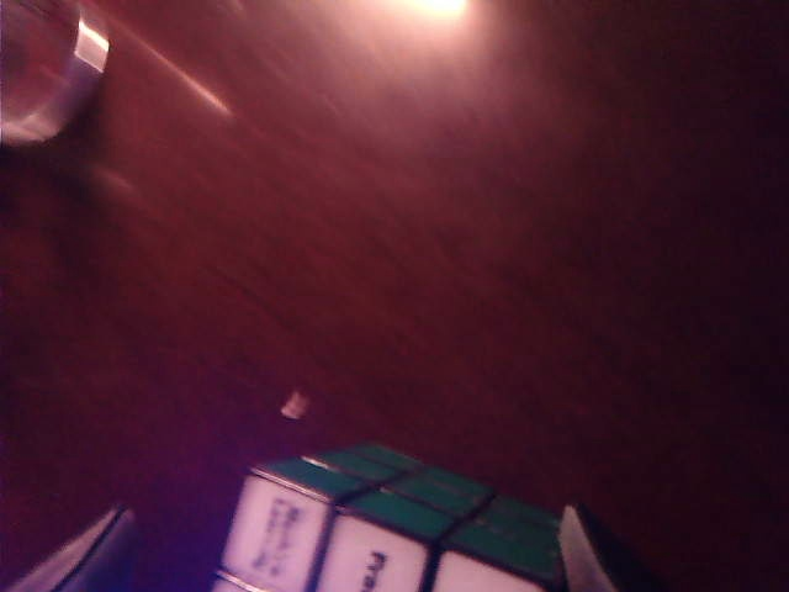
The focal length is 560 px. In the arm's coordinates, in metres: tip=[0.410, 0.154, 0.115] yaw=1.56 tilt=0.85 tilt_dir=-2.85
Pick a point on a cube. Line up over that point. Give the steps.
Cube: pixel (392, 524)
Where the gripper would land: (349, 512)
Offset right in the image ≈ 0.009 m
Offset up in the image ≈ -0.001 m
Image right, in the arm's axes = (cos(yaw), sin(yaw)) = (cos(1.56), sin(1.56)) = (0.011, 1.000)
Image up, in the arm's axes = (-sin(yaw), cos(yaw)) = (-1.000, 0.011)
Move = offset right * image right + offset up * image up = 0.009 * (0.011, 1.000) + (-0.001) * (-1.000, 0.011) = (0.001, 0.009) m
New position = tip + move = (0.410, 0.154) + (0.001, 0.009) = (0.411, 0.163) m
Distance to move = sqrt(0.001^2 + 0.009^2) = 0.009 m
Already lined up (within 0.02 m)? 0.009 < 0.02, so yes
